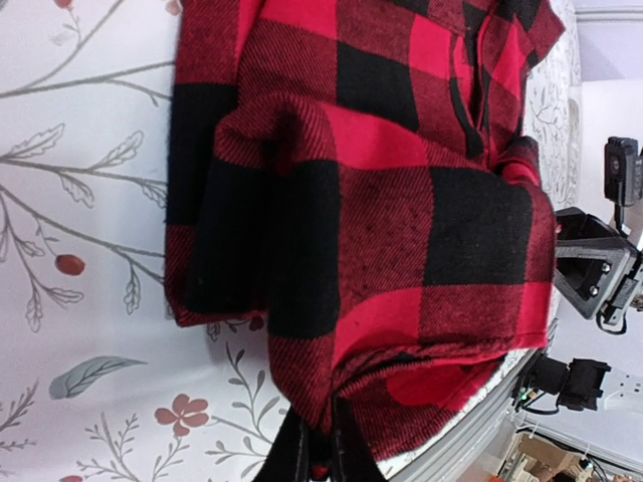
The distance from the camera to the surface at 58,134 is 6.6 cm.
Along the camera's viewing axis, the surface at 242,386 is 11.6 cm out.
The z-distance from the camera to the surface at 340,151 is 8.6 cm.
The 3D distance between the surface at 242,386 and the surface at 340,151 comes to 8.9 cm.
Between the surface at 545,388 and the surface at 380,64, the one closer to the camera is the surface at 380,64.
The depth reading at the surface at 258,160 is 8.4 cm.
